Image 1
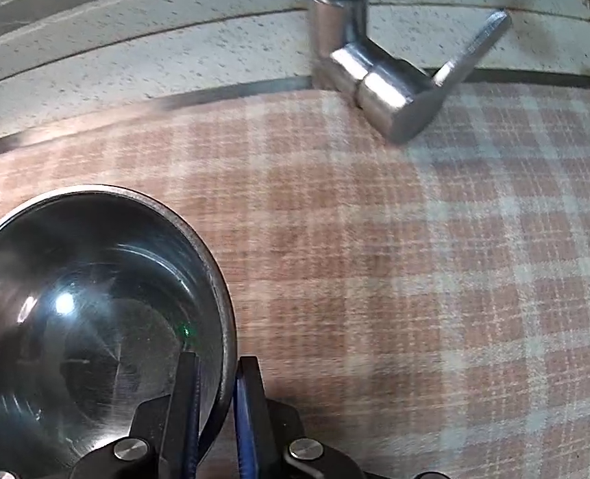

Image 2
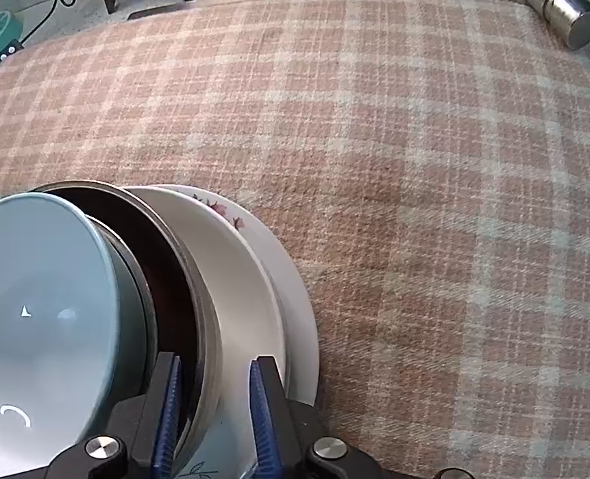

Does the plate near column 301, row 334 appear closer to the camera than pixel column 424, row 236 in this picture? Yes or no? yes
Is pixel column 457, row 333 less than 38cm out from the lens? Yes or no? yes
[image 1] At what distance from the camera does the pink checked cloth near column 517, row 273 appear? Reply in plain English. The camera is separated from the pink checked cloth near column 517, row 273 by 19.6cm.
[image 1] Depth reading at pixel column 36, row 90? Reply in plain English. The camera is separated from pixel column 36, row 90 by 33.1cm.
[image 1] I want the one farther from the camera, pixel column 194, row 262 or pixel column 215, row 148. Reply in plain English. Of pixel column 194, row 262 and pixel column 215, row 148, the one sitting further away is pixel column 215, row 148.
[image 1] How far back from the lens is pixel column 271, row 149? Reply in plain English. By my estimate, pixel column 271, row 149 is 23.6cm from the camera.
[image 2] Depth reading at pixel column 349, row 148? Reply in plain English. Pixel column 349, row 148 sits 25.7cm from the camera.
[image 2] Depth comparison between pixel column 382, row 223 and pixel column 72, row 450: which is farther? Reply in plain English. When pixel column 382, row 223 and pixel column 72, row 450 are compared by camera distance, the farther is pixel column 382, row 223.
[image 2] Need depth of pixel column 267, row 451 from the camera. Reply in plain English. From where the picture was taken, pixel column 267, row 451 is about 7.9cm away.
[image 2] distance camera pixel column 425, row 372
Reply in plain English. The estimated depth of pixel column 425, row 372 from the camera is 20.9cm.
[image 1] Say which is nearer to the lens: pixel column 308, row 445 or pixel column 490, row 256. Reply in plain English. In the depth comparison of pixel column 308, row 445 and pixel column 490, row 256, the closer one is pixel column 308, row 445.
